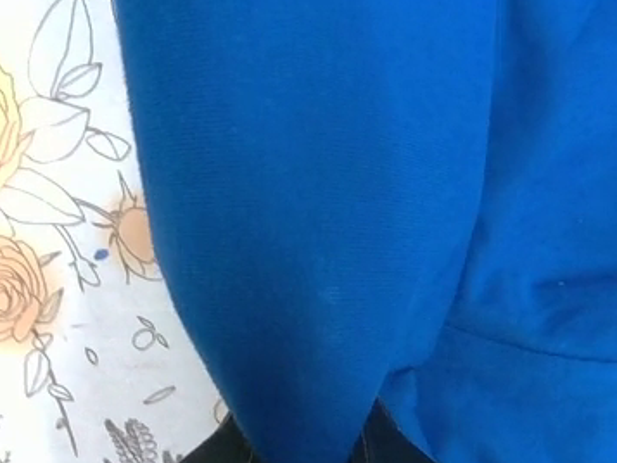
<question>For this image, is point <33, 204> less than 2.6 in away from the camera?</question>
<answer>no</answer>
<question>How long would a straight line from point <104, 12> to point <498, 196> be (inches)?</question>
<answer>4</answer>
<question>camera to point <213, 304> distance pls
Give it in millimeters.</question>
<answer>110</answer>
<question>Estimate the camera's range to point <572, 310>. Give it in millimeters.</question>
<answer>157</answer>
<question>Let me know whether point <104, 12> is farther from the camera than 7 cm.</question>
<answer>yes</answer>
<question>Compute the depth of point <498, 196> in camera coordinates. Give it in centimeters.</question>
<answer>16</answer>
